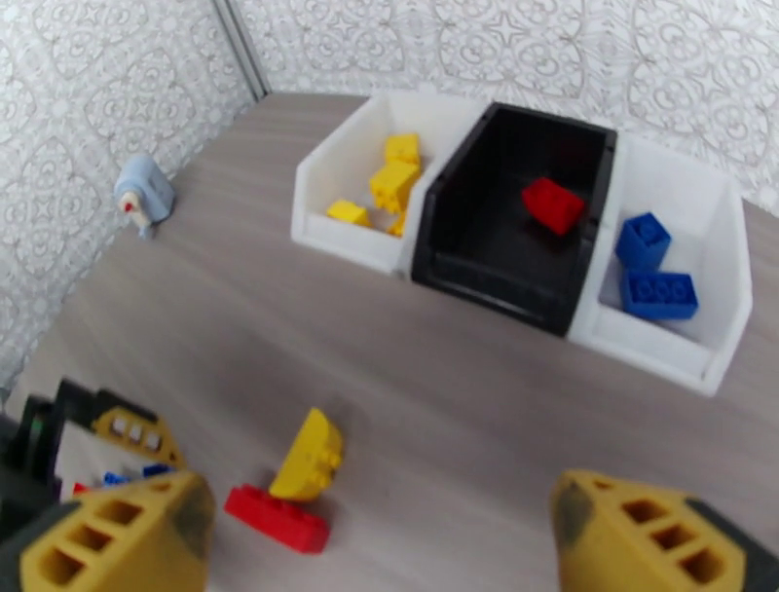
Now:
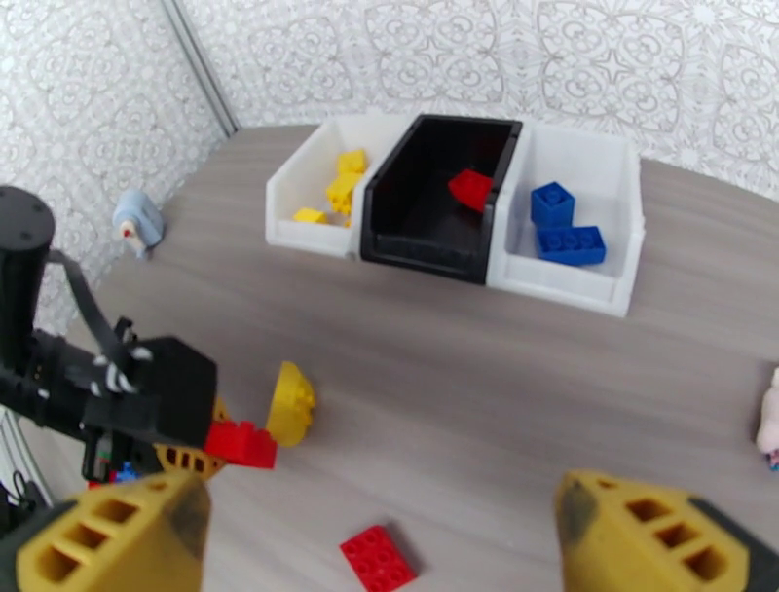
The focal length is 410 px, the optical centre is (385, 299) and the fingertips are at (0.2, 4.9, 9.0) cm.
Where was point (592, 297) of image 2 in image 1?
[684, 370]
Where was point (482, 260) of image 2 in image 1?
[568, 308]
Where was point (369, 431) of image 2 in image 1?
[401, 504]
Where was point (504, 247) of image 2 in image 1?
[598, 296]
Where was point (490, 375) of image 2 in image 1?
[559, 453]
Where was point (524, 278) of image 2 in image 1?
[613, 337]
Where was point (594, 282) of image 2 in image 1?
[689, 353]
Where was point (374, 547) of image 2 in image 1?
out of view
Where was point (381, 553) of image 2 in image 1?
out of view
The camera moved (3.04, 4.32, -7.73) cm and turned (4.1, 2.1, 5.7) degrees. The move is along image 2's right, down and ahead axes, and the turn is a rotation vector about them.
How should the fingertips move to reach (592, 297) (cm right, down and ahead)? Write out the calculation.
Same point in image 1: (684, 370)
Lens distortion: too large to triangulate
Estimated depth ~ 28.4 cm
Right of the camera ~ 16.0 cm
Down from the camera ~ -0.1 cm
Offset = (right, down, depth) - fingertips = (16.0, -0.1, 28.4) - (0.2, 4.9, 9.0) = (15.8, -5.0, 19.4) cm
Would the fingertips close on that exact spot? no
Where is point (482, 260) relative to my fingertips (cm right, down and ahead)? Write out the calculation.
Same point in image 1: (568, 308)
Lens distortion: too large to triangulate
Estimated depth ~ 32.2 cm
Right of the camera ~ 7.8 cm
Down from the camera ~ -3.1 cm
Offset = (right, down, depth) - fingertips = (7.8, -3.1, 32.2) - (0.2, 4.9, 9.0) = (7.6, -8.0, 23.2) cm
Would the fingertips close on that exact spot? no
